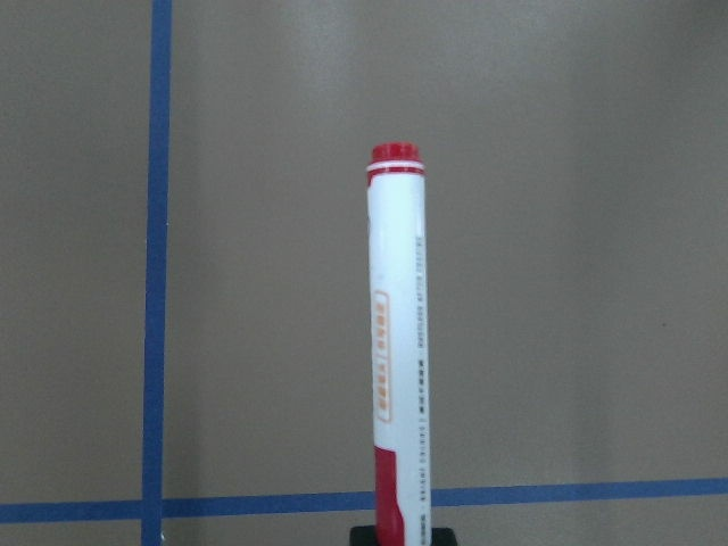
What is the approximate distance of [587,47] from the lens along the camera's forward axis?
1.035 ft

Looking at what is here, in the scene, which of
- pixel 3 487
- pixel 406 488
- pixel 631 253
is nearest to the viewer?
pixel 406 488

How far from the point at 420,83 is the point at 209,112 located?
0.389ft

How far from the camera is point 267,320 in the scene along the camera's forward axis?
0.29 m

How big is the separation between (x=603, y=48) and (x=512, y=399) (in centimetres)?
21.7

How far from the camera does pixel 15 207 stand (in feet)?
0.89

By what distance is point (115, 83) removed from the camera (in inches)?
10.97

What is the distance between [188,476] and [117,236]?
134 millimetres

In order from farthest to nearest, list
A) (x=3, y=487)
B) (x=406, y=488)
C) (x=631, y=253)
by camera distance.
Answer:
1. (x=631, y=253)
2. (x=3, y=487)
3. (x=406, y=488)

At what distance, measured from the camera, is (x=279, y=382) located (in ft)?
0.96

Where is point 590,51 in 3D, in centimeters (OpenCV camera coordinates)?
(13.6, -13.4, 31.6)

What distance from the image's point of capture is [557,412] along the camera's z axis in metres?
0.31

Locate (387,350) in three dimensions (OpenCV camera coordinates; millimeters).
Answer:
(6, 18, 125)

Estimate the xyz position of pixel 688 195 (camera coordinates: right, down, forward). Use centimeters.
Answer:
(20.0, -4.9, 32.5)

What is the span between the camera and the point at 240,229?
0.29 meters

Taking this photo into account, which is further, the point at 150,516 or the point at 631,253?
the point at 631,253

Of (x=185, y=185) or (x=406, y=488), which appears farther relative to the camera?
(x=185, y=185)

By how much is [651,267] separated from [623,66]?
0.12 m

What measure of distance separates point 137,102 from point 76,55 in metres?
0.04

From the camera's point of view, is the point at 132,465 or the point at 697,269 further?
the point at 697,269

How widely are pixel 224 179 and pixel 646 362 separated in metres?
0.27

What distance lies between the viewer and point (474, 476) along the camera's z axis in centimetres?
30.7

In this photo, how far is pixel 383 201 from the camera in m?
0.12
